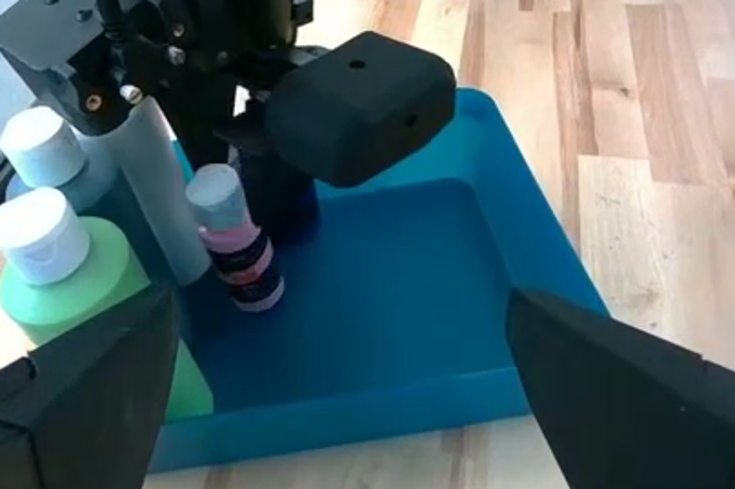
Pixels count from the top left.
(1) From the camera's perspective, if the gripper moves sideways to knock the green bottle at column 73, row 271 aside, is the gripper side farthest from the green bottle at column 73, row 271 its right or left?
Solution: Right.
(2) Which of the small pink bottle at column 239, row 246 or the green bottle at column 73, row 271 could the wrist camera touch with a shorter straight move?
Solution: The green bottle.
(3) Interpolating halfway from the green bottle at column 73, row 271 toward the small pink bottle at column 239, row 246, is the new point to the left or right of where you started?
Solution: Right.
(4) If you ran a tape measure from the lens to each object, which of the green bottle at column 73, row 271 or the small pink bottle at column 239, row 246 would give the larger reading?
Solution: The small pink bottle.
